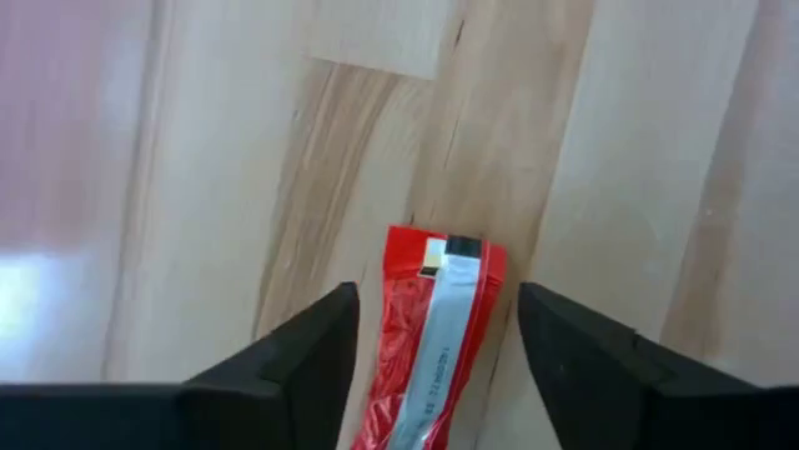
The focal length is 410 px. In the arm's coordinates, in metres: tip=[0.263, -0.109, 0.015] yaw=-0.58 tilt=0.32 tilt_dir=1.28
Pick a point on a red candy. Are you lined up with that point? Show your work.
Red candy: pixel (430, 338)
Going straight down, the gripper lands at: (440, 297)
Error right in the image: about -0.003 m
Error up in the image: about -0.012 m
Image right, in the arm's axes = (cos(yaw), sin(yaw)) = (cos(-0.58), sin(-0.58)) = (0.836, -0.548)
Image up, in the arm's axes = (-sin(yaw), cos(yaw)) = (0.548, 0.836)
Move = error right * image right + error up * image up = -0.003 * (0.836, -0.548) + (-0.012) * (0.548, 0.836) = (-0.009, -0.008) m
New position = tip + move = (0.263, -0.109) + (-0.009, -0.008) = (0.254, -0.117) m
Distance to move = sqrt((-0.009)^2 + (-0.008)^2) = 0.012 m
Lined up (within 0.02 m)? 0.012 < 0.02, so yes
